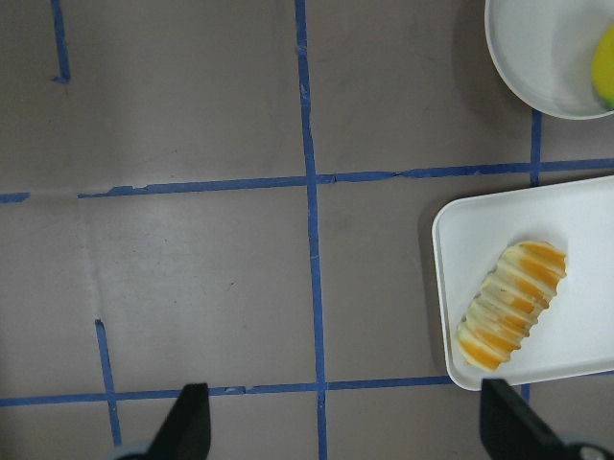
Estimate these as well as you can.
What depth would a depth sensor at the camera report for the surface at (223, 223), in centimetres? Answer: Approximately 47.7 cm.
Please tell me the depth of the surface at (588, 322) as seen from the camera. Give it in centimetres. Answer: Approximately 49.7 cm.
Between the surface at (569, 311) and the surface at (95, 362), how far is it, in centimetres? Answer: Approximately 53.6 cm.
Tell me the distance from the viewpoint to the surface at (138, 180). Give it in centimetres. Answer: Approximately 46.8 cm.
